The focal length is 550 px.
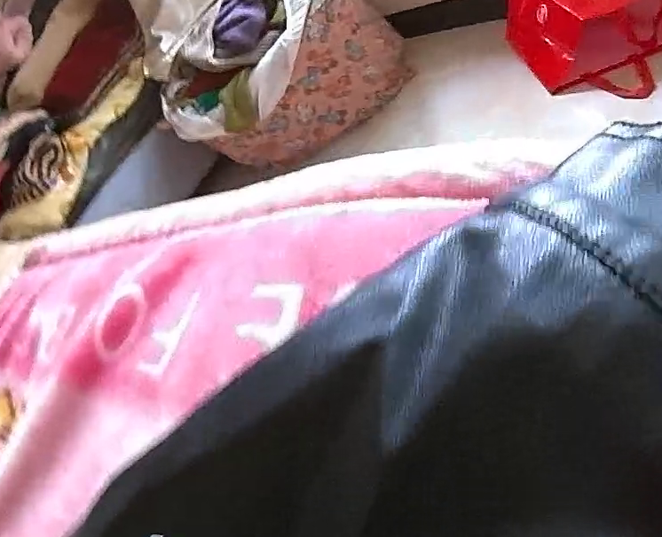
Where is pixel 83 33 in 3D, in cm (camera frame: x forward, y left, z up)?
(140.6, 74.2, 73.4)

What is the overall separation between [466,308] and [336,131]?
1284 mm

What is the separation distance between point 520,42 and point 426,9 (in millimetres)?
343

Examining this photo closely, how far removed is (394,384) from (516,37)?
1.252 meters

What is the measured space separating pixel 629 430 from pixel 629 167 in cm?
4.9

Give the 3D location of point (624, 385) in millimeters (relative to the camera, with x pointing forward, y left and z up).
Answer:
(70, -43, -16)

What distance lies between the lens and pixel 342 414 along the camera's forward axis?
0.102 metres

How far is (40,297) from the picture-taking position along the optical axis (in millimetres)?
458

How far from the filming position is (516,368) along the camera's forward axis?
0.081 metres

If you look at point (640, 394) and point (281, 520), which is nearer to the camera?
point (640, 394)

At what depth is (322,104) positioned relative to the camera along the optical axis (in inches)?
49.55

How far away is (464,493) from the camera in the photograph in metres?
0.081

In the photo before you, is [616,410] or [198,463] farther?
[198,463]

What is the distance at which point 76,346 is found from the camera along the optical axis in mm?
288

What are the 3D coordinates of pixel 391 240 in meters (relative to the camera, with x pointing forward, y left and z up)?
(0.185, -0.020, 0.010)

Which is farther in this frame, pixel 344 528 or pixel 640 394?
pixel 344 528

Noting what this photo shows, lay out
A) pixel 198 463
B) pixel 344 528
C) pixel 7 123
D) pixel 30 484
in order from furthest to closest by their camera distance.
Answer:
1. pixel 7 123
2. pixel 30 484
3. pixel 198 463
4. pixel 344 528

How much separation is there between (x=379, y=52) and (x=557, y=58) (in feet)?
1.516

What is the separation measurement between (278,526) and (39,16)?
1.754m

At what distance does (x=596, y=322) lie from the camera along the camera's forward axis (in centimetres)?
7.5

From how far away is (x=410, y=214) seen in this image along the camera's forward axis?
189 mm

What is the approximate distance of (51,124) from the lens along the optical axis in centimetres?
135.0

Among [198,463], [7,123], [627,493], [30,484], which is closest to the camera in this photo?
[627,493]
